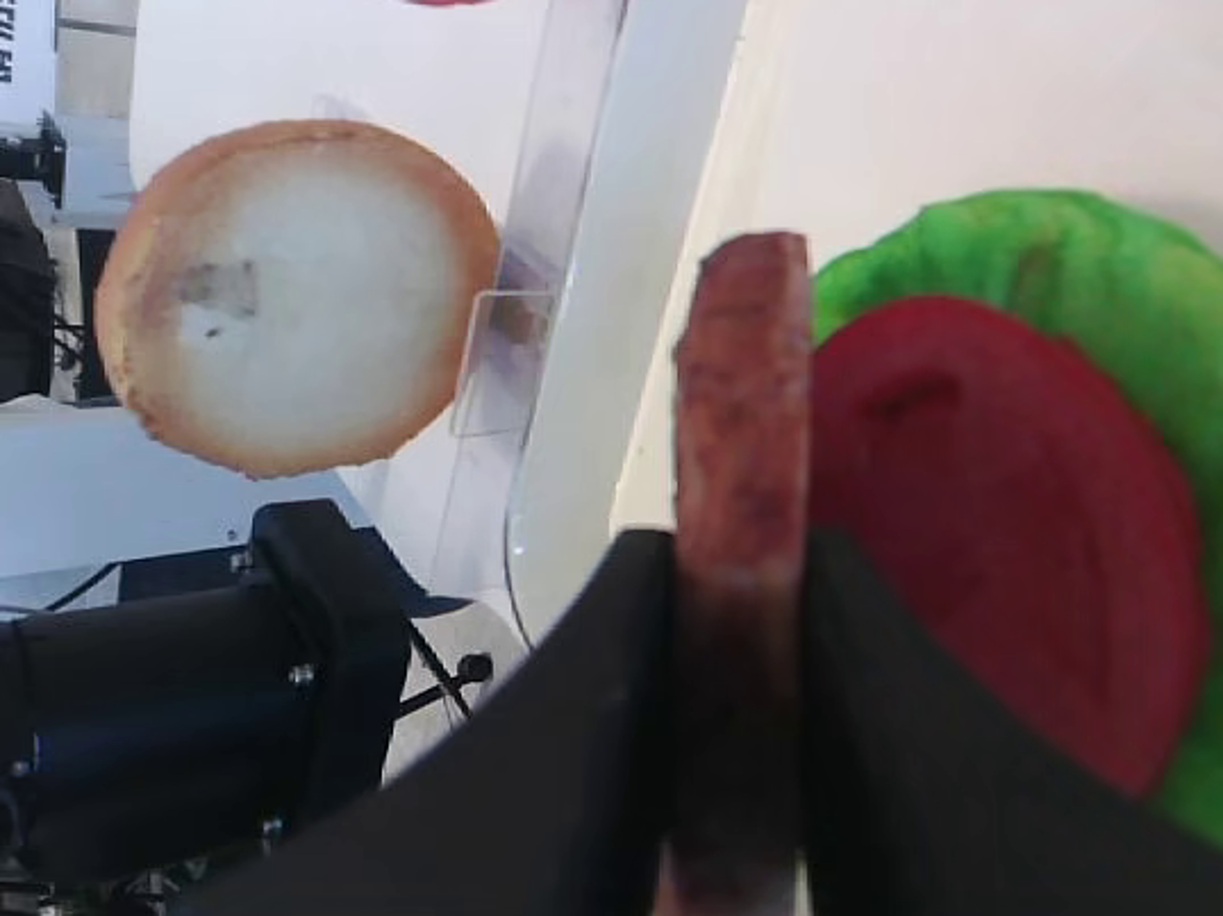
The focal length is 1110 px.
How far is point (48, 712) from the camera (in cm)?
36.5
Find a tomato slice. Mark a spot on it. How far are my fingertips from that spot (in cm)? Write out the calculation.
Where the fingertips would meet: pixel (730, 600), depth ≈ 12.2 cm
Tomato slice: pixel (992, 471), depth ≈ 15.6 cm
Ahead = object depth - fingertip depth = 15.6 - 12.2 = 3.4 cm
Right of the fingertips ≈ 3.7 cm
Down from the fingertips ≈ -1.1 cm
Straight-line distance = sqrt(ahead^2 + right^2 + down^2) = sqrt(3.4^2 + 3.7^2 + (-1.1)^2) = 5.1 cm
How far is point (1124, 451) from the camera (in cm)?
14.1
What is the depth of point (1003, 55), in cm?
18.7
